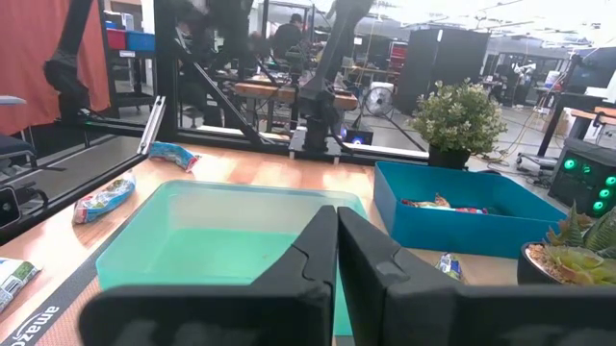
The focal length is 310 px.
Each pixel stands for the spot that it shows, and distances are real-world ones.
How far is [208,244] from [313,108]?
428mm

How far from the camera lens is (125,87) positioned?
3295 mm

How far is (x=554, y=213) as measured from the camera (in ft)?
1.511

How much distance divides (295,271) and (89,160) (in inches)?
105.40

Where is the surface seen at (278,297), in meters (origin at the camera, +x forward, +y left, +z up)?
(0.034, 0.003, -0.014)

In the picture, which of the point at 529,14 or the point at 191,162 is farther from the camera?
the point at 529,14

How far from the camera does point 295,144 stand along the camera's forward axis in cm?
77.8

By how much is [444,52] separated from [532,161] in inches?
62.08

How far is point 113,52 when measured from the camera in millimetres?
3015

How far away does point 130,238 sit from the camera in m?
0.299

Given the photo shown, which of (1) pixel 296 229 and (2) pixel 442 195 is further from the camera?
(2) pixel 442 195

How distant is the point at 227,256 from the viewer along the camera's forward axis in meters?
0.383

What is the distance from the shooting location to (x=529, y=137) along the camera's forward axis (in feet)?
11.930

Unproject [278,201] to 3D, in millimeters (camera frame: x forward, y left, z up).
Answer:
(432, 42, -39)

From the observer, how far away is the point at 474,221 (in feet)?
1.400

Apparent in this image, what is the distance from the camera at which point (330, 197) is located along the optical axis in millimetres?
430

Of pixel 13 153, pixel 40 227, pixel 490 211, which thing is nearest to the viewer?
pixel 40 227

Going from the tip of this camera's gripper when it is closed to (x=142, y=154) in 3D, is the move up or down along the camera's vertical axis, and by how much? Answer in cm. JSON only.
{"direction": "up", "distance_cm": 5.9}

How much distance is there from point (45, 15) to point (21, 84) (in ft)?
1.604

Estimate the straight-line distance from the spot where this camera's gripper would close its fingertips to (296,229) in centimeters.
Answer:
34.4

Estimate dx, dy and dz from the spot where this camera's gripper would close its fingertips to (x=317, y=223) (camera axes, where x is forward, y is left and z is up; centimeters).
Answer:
(-1.8, 0.8, 0.4)

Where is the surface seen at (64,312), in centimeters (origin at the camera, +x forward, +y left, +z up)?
(27.8, 22.0, -12.6)

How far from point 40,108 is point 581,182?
4.245m

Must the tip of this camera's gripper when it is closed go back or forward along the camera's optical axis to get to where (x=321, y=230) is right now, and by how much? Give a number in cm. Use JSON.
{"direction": "back", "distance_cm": 2.4}

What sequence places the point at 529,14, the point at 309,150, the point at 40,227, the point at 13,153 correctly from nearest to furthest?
the point at 40,227, the point at 309,150, the point at 13,153, the point at 529,14

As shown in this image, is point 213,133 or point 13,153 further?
point 13,153

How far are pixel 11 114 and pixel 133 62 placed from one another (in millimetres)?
1585
